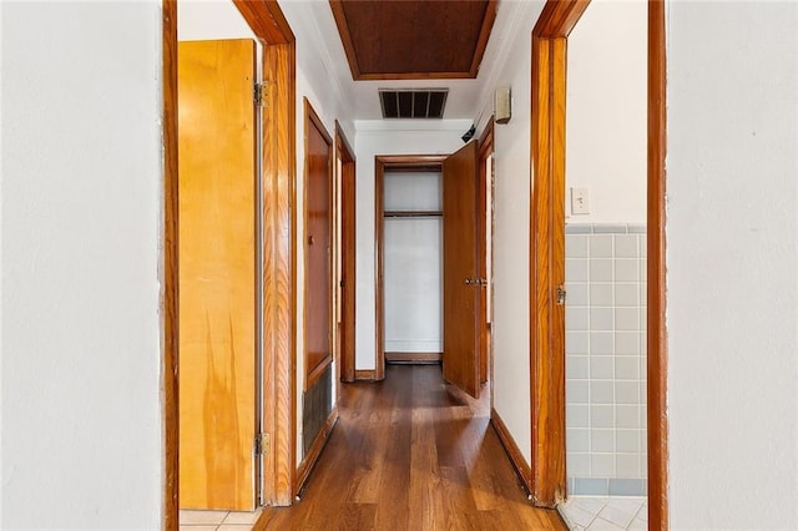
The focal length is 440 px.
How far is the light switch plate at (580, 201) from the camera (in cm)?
188.8
